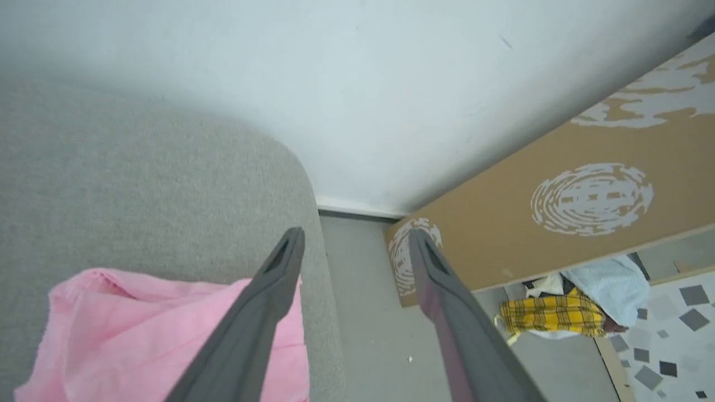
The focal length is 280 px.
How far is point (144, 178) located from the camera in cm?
25.8

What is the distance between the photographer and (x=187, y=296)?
0.20 meters

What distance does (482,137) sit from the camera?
62.8 cm

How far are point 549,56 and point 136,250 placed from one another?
635 mm

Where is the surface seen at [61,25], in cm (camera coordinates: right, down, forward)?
(-32.2, -19.1, 27.8)

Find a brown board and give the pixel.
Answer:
[558,223]

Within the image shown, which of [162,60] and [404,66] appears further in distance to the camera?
[404,66]

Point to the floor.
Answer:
(368, 335)

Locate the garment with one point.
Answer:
[129,335]

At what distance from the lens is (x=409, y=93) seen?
0.47 m

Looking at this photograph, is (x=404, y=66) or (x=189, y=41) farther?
(x=404, y=66)

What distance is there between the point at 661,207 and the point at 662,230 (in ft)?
0.11

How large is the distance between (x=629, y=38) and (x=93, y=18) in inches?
31.12

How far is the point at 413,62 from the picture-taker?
416 mm

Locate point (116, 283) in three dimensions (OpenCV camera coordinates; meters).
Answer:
(-0.160, 0.057, 0.179)

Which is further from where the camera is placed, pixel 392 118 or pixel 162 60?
pixel 392 118

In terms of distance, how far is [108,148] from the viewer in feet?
0.82

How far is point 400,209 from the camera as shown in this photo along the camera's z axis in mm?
887

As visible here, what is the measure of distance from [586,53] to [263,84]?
21.75 inches

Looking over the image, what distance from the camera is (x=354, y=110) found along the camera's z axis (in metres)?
0.48
